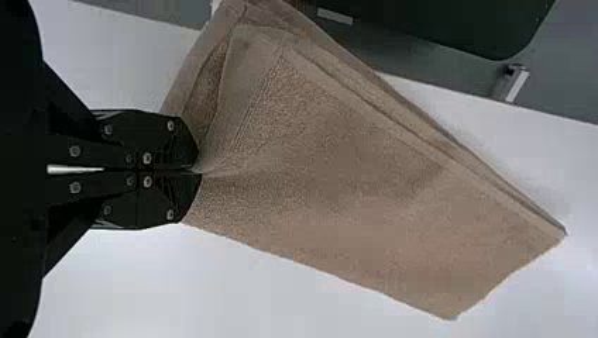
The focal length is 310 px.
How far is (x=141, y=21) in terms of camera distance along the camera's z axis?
212 millimetres

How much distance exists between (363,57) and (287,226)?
0.868m

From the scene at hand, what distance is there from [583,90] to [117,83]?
151.3cm

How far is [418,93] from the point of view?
10.09 inches

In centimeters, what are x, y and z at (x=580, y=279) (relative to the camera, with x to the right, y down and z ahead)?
(36.9, 14.9, 40.5)

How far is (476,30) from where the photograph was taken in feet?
2.212

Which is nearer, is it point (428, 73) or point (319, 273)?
point (319, 273)

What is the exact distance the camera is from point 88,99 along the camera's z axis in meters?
0.234

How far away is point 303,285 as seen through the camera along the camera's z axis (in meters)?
0.362

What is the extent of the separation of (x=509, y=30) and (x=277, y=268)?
0.732m

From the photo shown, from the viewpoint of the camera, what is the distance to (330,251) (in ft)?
1.033

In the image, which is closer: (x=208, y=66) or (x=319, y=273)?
(x=208, y=66)

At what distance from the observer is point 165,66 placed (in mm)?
227

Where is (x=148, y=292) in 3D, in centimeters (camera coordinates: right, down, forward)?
(-17.6, 14.1, 34.5)

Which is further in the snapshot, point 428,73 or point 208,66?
point 428,73

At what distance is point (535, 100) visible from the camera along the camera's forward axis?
1.141 m

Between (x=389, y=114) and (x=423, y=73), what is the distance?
92.1 centimetres
